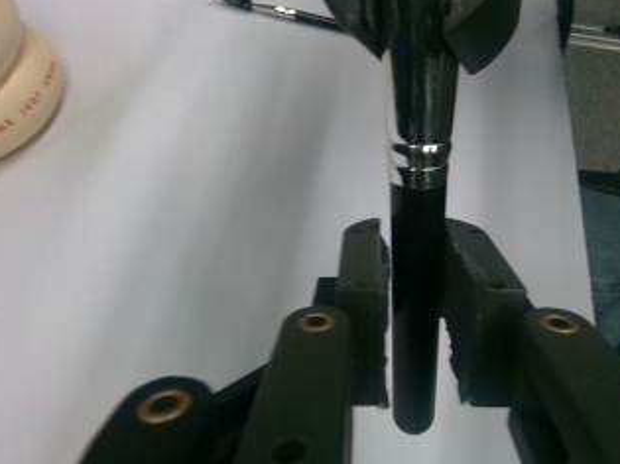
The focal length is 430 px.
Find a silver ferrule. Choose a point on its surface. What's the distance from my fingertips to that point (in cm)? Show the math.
Where the fingertips would meet: pixel (410, 256), depth ≈ 11.4 cm
Silver ferrule: pixel (418, 160), depth ≈ 8.3 cm
Ahead = object depth - fingertip depth = 8.3 - 11.4 = -3.1 cm
Right of the fingertips ≈ -0.1 cm
Down from the fingertips ≈ -2.1 cm
Total distance = √(ahead² + right² + down²) = √((-3.1)² + (-0.1)² + (-2.1)²) = 3.7 cm
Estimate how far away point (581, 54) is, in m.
1.159
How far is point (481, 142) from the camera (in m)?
0.241
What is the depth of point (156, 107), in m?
0.240
